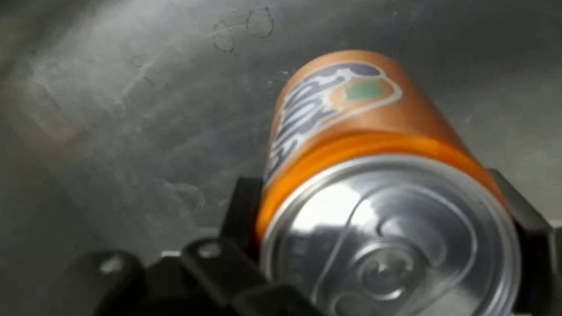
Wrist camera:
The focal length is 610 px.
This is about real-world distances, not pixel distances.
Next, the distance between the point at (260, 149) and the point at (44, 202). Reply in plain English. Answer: approx 0.125 m
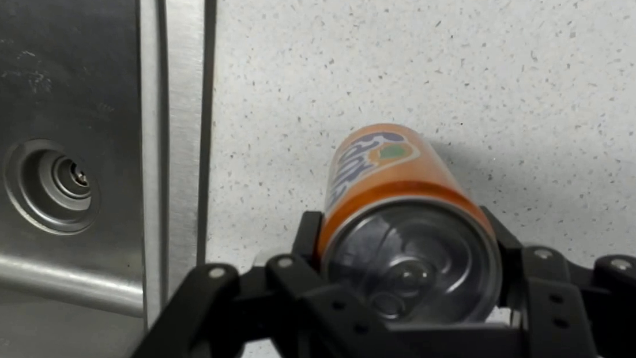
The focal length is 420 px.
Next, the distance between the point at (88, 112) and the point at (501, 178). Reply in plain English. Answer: approx 0.380 m
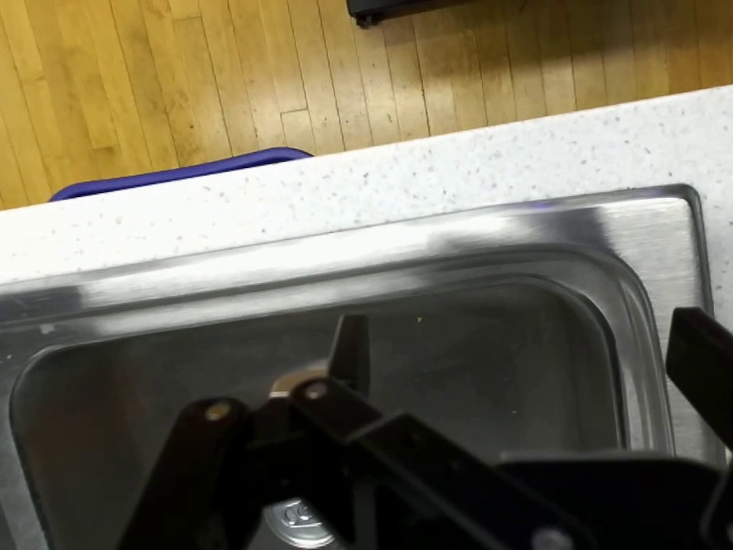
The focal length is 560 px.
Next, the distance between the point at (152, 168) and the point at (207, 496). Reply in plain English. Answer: approx 1.250 m
